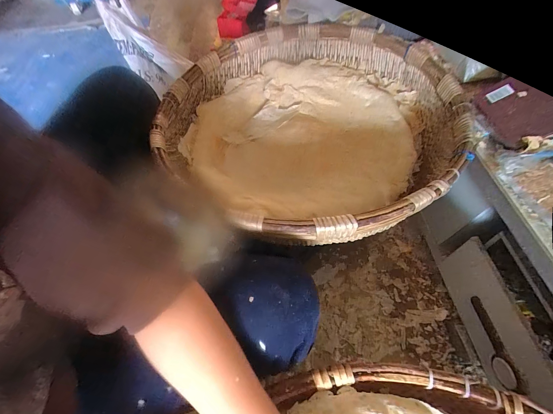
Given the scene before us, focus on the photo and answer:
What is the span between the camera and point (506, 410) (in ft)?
0.959

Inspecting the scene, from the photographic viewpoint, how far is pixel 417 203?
0.403 metres

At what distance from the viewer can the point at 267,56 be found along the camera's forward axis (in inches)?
33.99

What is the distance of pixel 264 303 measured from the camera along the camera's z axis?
30.6 centimetres

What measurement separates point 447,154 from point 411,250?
1.279 feet

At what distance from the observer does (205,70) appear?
2.540ft

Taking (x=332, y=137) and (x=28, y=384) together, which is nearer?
(x=28, y=384)

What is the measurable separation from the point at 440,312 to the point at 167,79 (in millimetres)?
1343

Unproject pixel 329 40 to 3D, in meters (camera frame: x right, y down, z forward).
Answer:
(0.173, -0.543, 0.835)

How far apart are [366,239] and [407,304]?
0.736ft

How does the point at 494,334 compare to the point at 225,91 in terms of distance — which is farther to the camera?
the point at 225,91

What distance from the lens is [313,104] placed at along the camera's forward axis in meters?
0.806

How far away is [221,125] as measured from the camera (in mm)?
765

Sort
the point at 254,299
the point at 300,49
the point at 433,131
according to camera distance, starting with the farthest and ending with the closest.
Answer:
the point at 300,49, the point at 433,131, the point at 254,299

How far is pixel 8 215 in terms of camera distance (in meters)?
0.170

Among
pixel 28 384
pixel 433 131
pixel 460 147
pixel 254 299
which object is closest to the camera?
pixel 28 384

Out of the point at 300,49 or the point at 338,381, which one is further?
the point at 300,49

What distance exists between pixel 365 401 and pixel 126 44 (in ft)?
4.686

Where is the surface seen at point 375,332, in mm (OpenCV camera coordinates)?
(277, 352, 720)

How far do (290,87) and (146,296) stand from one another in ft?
2.491

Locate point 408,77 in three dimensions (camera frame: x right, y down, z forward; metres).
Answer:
(0.360, -0.356, 0.703)

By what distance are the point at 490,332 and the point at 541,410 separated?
0.998ft

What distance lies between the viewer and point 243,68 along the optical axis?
89.6 centimetres
